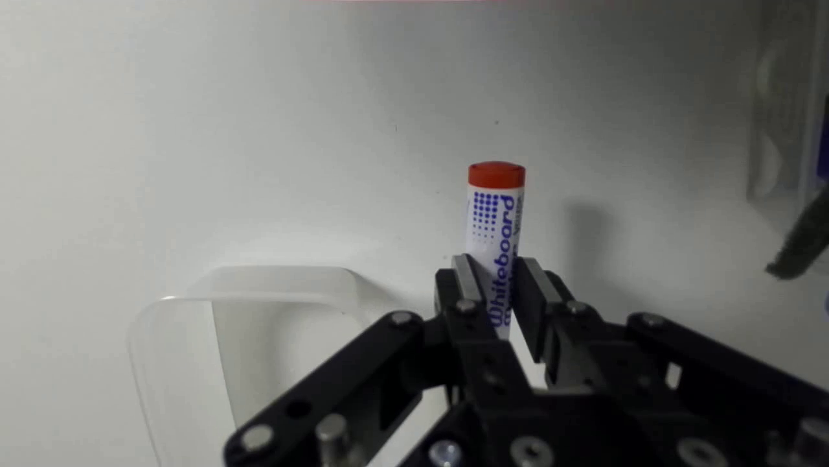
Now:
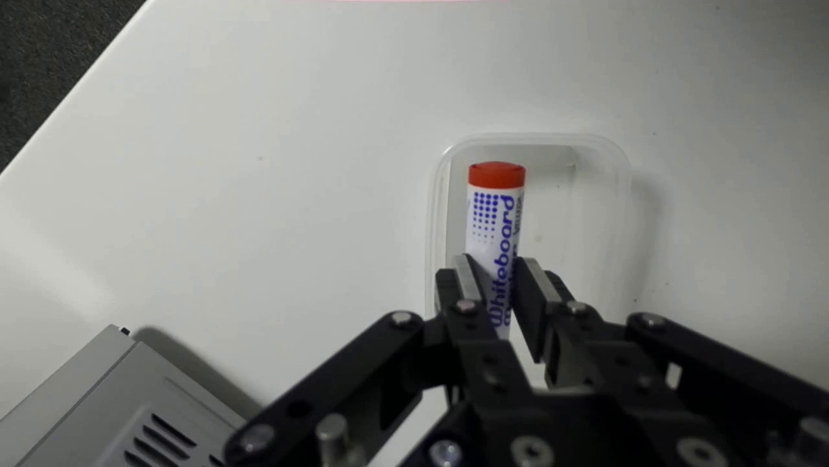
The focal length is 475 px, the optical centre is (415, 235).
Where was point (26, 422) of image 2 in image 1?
out of view
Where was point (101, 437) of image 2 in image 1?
out of view
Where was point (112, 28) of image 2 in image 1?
out of view
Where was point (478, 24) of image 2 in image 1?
[201, 141]
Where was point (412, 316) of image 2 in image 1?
on the gripper
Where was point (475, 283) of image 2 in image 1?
on the gripper
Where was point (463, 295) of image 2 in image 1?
on the gripper
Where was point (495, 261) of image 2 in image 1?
moved
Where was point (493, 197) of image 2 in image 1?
moved
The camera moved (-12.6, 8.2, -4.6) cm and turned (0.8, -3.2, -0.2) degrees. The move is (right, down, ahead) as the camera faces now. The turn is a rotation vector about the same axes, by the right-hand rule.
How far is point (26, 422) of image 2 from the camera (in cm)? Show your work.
In image 1: out of view, so can't triangulate
Estimated depth ~ 25.1 cm
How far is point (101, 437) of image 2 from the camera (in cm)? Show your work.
In image 1: out of view, so can't triangulate
Estimated depth ~ 27.3 cm
